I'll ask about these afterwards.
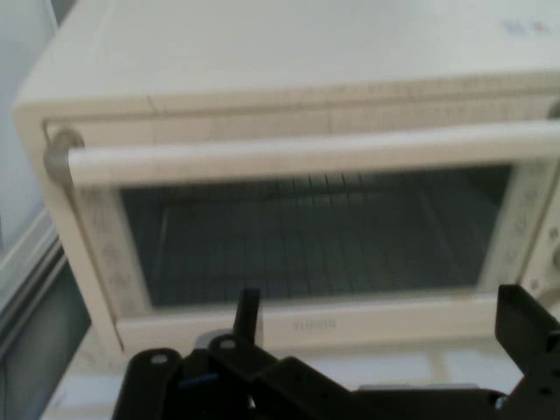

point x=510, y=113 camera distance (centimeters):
40
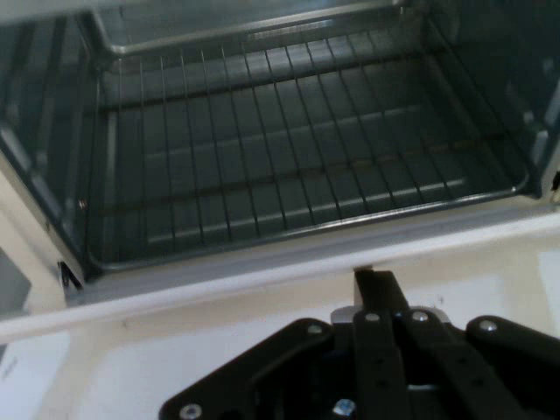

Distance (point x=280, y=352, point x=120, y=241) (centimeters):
36
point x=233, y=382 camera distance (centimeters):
11
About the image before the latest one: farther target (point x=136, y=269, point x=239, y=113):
point x=136, y=269
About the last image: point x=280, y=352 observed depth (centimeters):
12
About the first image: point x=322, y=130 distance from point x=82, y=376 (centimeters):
34
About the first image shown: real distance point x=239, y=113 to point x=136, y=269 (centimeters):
18
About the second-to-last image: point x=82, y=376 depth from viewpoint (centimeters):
53
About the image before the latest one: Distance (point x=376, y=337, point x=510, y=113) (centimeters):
24
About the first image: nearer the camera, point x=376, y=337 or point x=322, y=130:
point x=322, y=130
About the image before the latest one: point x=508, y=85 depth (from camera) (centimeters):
39
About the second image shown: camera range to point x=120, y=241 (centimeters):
46
